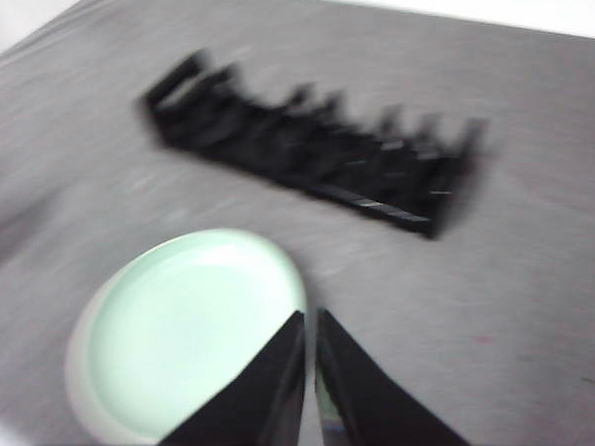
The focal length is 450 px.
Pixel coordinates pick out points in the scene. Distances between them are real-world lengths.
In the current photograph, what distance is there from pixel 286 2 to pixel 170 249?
58.0 cm

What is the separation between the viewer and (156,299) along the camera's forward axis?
0.47m

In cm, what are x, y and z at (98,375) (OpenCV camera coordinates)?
(-17.7, 13.6, 40.9)

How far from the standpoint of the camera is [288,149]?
1.757 feet

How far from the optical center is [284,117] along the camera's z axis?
1.765ft

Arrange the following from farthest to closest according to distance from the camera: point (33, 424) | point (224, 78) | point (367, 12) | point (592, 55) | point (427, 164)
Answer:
point (367, 12), point (592, 55), point (224, 78), point (427, 164), point (33, 424)

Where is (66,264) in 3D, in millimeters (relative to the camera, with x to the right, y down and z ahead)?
(-263, 48, 523)

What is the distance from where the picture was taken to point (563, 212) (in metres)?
0.49

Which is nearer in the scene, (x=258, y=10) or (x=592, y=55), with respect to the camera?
(x=592, y=55)

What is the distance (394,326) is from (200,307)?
19.4cm

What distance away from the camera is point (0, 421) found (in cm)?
42.0

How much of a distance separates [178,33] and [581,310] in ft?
2.47

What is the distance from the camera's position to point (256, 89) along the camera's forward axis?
686mm

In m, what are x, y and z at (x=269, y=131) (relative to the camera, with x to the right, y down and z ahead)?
(-0.034, -0.109, 0.530)

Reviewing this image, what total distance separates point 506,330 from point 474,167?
211 mm

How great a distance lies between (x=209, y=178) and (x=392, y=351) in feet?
1.03

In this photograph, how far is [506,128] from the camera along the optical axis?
1.886 feet

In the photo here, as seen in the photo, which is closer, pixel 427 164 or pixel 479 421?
pixel 479 421

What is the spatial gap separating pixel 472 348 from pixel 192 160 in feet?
1.35

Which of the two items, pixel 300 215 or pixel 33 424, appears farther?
pixel 300 215

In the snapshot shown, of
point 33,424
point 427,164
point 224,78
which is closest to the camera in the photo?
point 33,424

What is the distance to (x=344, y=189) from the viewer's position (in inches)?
20.86

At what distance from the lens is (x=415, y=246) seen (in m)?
0.48
